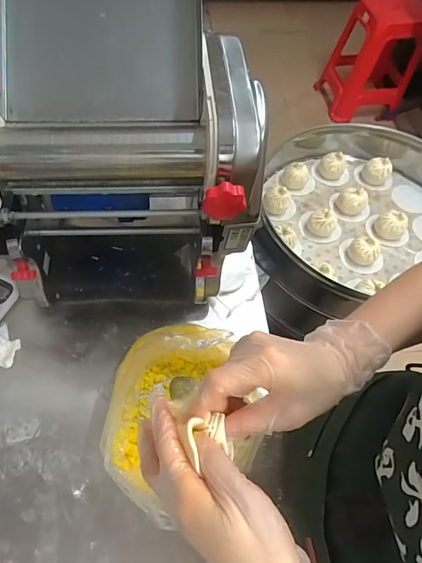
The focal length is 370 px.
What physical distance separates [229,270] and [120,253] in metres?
0.220

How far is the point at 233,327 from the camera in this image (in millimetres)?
679

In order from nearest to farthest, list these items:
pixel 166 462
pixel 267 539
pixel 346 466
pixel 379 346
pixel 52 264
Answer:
1. pixel 267 539
2. pixel 166 462
3. pixel 379 346
4. pixel 346 466
5. pixel 52 264

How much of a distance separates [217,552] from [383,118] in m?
2.489

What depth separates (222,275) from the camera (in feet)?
2.277

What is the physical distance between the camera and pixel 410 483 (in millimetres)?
281

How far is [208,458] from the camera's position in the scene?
0.246 metres

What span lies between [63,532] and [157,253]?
1.621 feet

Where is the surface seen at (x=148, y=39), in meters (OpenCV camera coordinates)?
(-0.119, -0.443, 0.702)

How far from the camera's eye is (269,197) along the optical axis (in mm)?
897

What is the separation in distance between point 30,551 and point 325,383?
1.521 feet

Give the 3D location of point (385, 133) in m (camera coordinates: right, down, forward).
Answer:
(0.418, -0.356, 0.988)

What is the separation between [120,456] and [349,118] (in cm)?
216.3

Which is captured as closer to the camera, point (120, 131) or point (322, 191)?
point (120, 131)

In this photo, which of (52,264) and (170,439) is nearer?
(170,439)

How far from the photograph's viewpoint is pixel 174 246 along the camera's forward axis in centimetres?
73.6

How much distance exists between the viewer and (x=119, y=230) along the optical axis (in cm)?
60.3

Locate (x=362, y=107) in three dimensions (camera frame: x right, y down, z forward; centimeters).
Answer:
(77.5, -90.1, 211.3)

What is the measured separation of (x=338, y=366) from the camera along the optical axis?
29.6 cm

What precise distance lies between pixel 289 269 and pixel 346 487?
1.549 feet

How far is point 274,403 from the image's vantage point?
272mm

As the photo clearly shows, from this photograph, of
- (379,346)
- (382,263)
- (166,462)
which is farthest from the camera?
(382,263)

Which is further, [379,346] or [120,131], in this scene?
[120,131]
